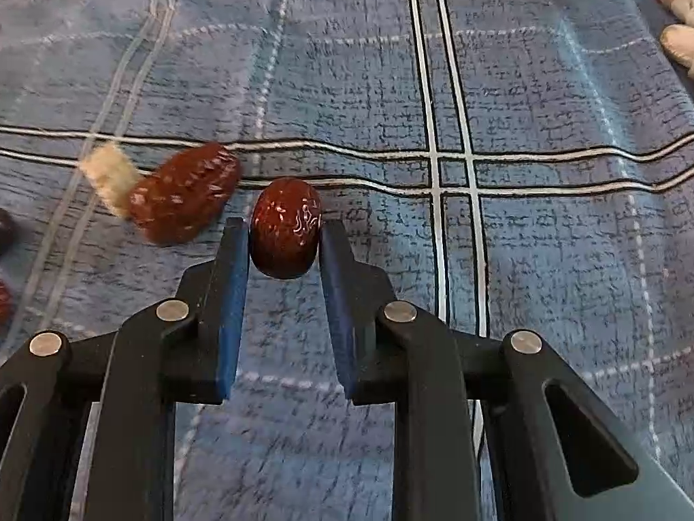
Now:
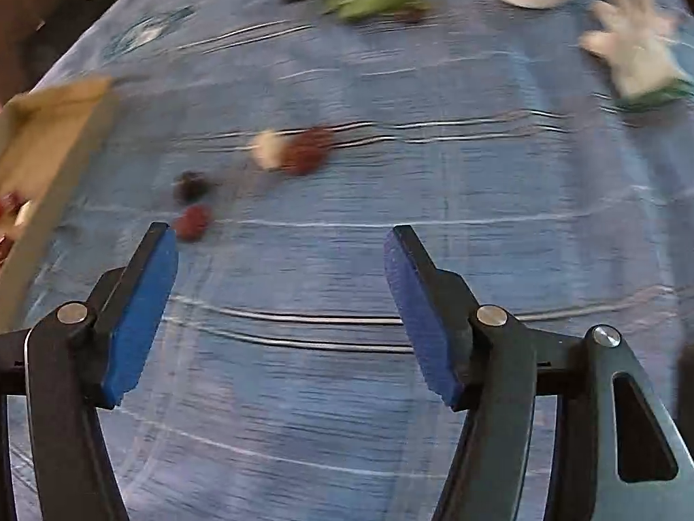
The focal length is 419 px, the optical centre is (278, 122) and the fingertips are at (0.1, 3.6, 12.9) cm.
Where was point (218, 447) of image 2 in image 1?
out of view
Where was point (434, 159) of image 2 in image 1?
[435, 237]
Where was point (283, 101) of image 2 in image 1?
[163, 79]
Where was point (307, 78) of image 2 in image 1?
[211, 39]
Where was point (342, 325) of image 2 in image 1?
out of view
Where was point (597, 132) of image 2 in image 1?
out of view
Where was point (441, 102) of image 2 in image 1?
[443, 110]
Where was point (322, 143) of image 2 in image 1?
[211, 183]
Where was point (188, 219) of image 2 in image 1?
out of view
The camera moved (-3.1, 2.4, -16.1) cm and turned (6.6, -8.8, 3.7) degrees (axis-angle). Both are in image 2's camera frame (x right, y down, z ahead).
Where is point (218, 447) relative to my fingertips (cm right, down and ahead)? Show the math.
In image 1: out of view, so can't triangulate
Depth by eye: about 17.4 cm
Right of the camera: about -3.3 cm
Down from the camera: about 17.5 cm
Offset = (right, down, depth) - fingertips = (-3.3, 17.5, 17.4) - (0.1, 3.6, 12.9) = (-3.4, 13.9, 4.5) cm
Between the fingers? no
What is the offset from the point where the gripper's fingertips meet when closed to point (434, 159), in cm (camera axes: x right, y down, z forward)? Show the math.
In image 1: (435, 237)
Lens distortion: noticeable, but triangulation still works here
Without the rotation = (435, 237) rotated by (-6.6, 8.8, -3.7) degrees = (532, 288)
Disparity in y = 288 - 159 = 129 px
Pixels from centre = 288 - 122 = 166 px
Depth = (focal length * move down - pixels from centre * move ahead) / disparity = (419 * 2.4 - 166 * (-16.1)) / 129 = (1005.6 - (-2672.6)) / 129 = 3678.2 / 129 = 28.5 cm
Right of the camera: about 11.2 cm
Down from the camera: about 2.6 cm
Offset = (right, down, depth) - fingertips = (11.2, 2.6, 28.5) - (0.1, 3.6, 12.9) = (11.1, -1.0, 15.6) cm
Between the fingers? no
